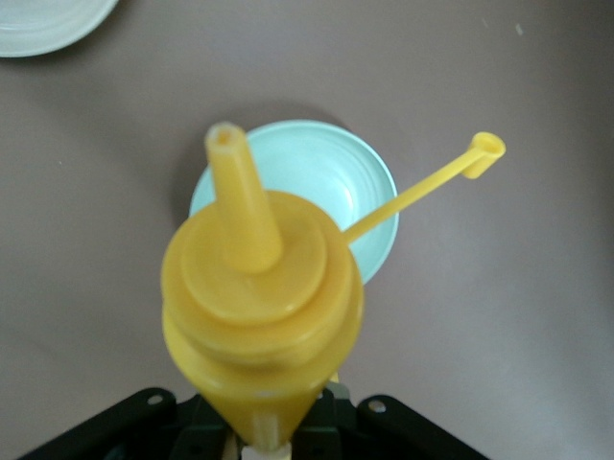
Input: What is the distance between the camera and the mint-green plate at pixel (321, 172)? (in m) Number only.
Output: 0.355
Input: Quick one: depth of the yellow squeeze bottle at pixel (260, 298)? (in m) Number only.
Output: 0.087
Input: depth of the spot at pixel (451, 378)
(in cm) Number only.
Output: 54.6
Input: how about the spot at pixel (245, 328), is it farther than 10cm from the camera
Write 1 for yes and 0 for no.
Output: 0
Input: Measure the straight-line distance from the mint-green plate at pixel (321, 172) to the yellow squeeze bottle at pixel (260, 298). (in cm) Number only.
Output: 27.8
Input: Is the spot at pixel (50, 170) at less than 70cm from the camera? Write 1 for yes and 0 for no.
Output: 1
